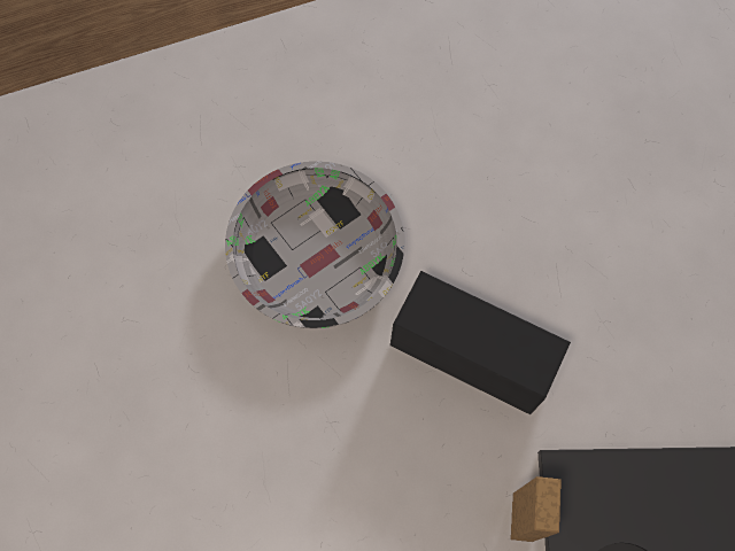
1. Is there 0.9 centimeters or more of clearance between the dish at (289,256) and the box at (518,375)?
Yes
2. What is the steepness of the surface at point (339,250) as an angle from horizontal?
0°
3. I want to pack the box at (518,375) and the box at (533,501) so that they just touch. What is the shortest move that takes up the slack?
5.0 centimeters
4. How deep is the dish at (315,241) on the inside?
2.0 centimeters
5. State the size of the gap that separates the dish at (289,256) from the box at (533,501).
14.2 centimeters
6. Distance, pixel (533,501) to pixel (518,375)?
7.8 centimeters
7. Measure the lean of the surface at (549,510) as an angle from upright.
90°
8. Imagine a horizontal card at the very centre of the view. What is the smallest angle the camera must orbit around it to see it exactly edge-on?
70°
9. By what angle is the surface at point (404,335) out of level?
89°
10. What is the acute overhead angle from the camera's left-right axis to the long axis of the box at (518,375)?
27°
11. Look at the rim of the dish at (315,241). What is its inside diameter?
10.7 centimeters
